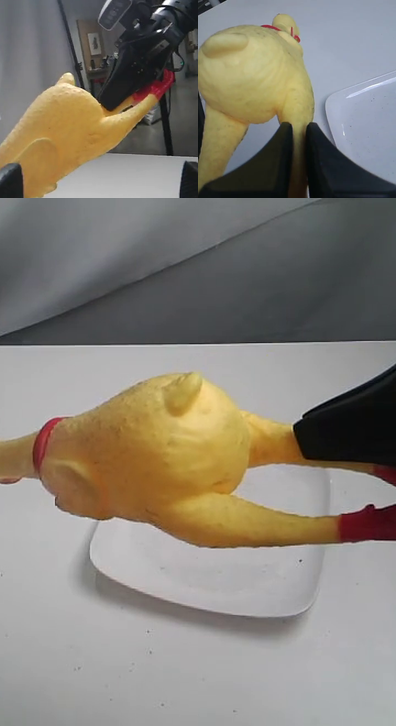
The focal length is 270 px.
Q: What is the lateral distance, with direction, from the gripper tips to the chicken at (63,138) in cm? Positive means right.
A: -3.7
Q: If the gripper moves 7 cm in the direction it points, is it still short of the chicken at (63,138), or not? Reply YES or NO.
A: YES
